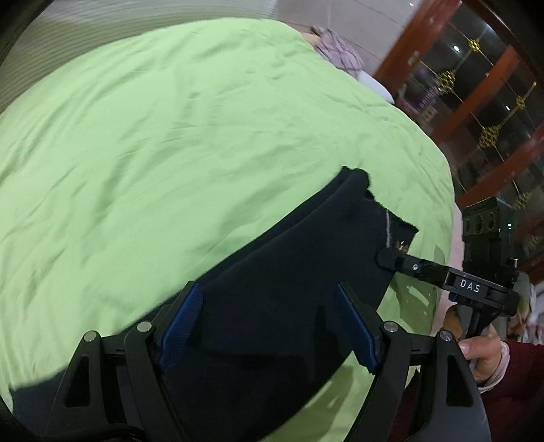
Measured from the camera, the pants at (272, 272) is 14.8 cm away.
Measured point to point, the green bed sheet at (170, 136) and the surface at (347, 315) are 22.7 cm apart.
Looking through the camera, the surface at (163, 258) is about 13.9 cm away.
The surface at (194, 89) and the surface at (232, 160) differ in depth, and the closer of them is the surface at (232, 160).
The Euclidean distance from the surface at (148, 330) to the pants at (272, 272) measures 9.7 cm.
